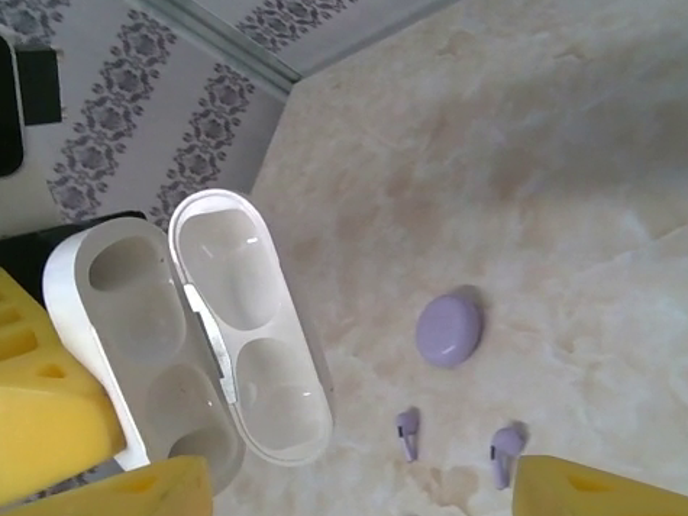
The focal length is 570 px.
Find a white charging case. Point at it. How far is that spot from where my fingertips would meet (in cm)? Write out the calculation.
Where the fingertips would meet: at (363, 483), depth ≈ 9.3 cm
White charging case: at (183, 319), depth ≈ 11.6 cm
Ahead = object depth - fingertip depth = 11.6 - 9.3 = 2.3 cm
Right of the fingertips ≈ -3.7 cm
Down from the fingertips ≈ -2.5 cm
Straight-line distance = √(ahead² + right² + down²) = √(2.3² + (-3.7)² + (-2.5)²) = 5.0 cm
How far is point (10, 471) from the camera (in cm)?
11.4
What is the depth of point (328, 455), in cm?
44.9
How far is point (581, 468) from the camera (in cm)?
8.3
